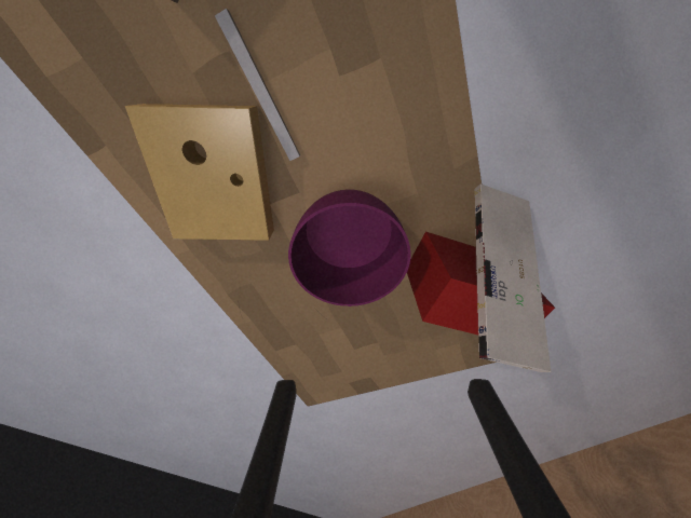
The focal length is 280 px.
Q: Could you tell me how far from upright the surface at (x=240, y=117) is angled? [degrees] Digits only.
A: 90
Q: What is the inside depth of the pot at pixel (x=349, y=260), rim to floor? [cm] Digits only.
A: 5
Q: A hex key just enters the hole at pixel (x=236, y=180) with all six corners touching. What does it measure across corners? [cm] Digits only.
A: 1
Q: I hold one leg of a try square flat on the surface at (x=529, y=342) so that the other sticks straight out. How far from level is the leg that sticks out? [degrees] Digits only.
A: 34
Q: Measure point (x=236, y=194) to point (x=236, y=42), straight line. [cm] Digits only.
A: 11
